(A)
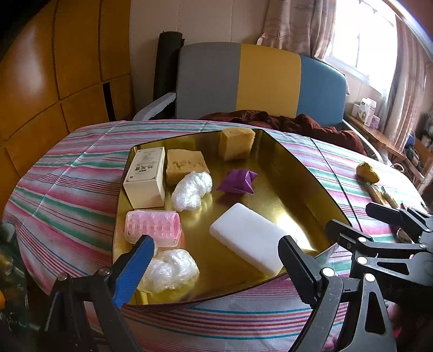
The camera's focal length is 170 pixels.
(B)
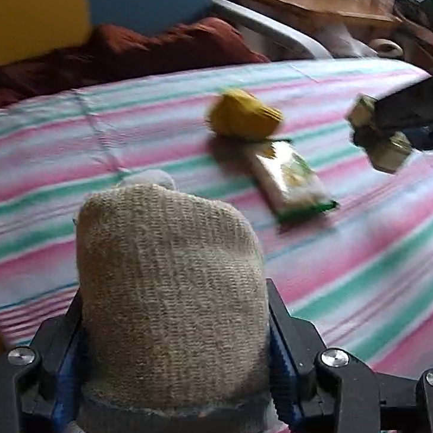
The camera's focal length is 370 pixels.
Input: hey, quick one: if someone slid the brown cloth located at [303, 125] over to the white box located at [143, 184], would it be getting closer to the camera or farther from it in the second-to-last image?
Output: Closer
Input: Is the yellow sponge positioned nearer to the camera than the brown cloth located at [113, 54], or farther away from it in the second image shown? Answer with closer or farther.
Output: Closer
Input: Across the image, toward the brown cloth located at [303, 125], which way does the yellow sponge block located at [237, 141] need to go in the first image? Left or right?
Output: Right
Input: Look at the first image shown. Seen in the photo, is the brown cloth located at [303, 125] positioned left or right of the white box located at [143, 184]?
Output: Right
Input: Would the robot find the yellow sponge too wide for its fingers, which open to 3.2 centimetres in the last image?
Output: Yes
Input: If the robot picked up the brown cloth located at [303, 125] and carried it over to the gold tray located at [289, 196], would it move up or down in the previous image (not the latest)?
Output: Down
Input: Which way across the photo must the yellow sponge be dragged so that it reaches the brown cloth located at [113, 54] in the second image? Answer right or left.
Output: Left
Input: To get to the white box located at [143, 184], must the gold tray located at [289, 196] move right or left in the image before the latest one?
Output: Left
